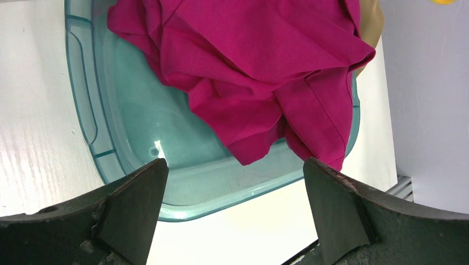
Give me the side offset to the magenta garment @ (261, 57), measured from the fingertips.
Options: right: 2.9 cm | left: 2.9 cm
right: 2.9 cm

How far is it, along the gripper's heading, from the fingertips to the magenta garment?
Options: 32.3 cm | 7.5 cm | 3.6 cm | 15.6 cm
15.6 cm

